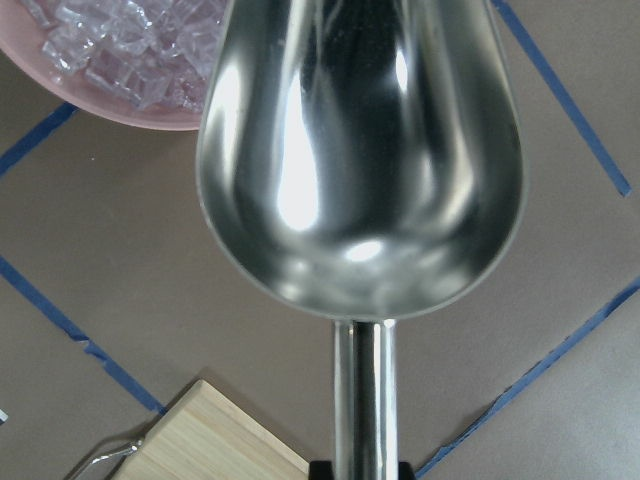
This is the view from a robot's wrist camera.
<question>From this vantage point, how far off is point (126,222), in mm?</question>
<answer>Along the camera's viewing axis, point (126,222) is 332 millimetres out.</answer>
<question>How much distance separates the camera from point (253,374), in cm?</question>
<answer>Looking through the camera, point (253,374) is about 36.4 centimetres away.</answer>
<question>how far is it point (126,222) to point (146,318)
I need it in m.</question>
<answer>The real-world distance between point (126,222) and point (146,318) is approximately 0.073 metres.</answer>
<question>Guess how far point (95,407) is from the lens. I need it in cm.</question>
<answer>Point (95,407) sits 35.0 centimetres from the camera.</answer>
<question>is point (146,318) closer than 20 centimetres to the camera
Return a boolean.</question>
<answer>false</answer>
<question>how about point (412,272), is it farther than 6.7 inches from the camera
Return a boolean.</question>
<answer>false</answer>
